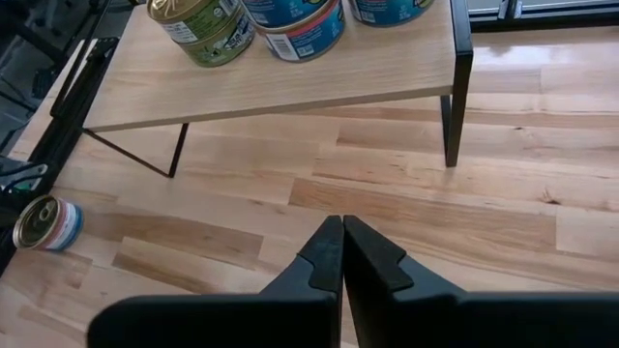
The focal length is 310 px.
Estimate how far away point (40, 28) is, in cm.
265.7
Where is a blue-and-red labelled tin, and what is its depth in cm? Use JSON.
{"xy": [300, 42], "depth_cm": 26.2}
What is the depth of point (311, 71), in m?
0.28
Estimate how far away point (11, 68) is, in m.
2.40
